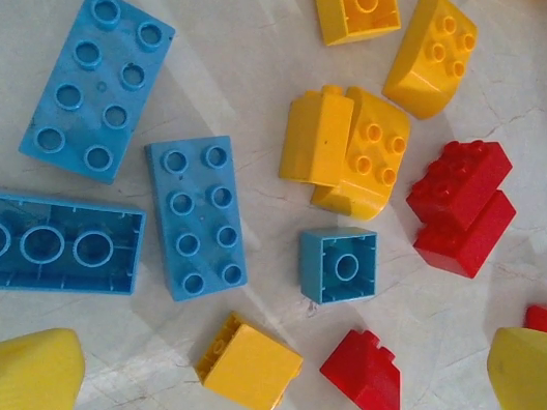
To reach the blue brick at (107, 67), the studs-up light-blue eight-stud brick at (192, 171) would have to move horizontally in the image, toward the left.
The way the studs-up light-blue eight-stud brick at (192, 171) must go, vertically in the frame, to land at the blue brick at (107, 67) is up.
